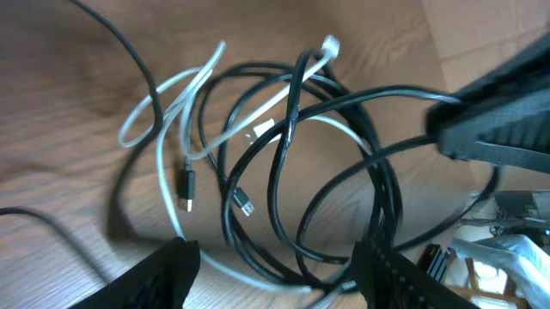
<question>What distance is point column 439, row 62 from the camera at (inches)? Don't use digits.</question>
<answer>Thirty inches.</answer>
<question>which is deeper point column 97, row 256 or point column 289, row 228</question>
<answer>Point column 289, row 228.</answer>
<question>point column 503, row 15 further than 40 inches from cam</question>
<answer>No.</answer>
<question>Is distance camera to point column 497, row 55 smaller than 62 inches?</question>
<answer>Yes.</answer>
